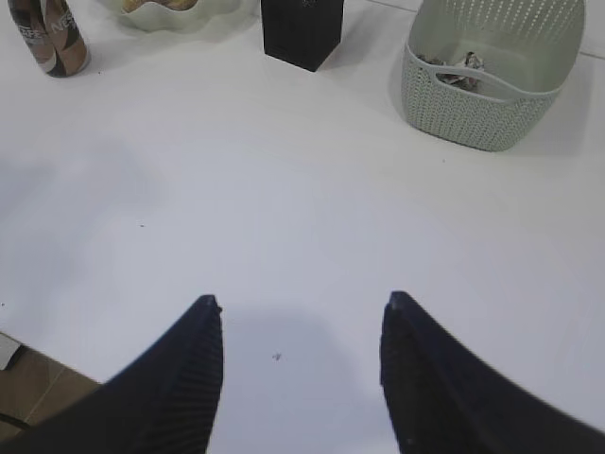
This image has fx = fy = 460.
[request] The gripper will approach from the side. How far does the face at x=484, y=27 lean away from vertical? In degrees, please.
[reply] approximately 10°
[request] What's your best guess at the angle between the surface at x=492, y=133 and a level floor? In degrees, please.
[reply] approximately 78°
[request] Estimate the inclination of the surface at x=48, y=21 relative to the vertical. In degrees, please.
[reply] approximately 1°
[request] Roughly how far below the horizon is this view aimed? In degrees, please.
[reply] approximately 57°
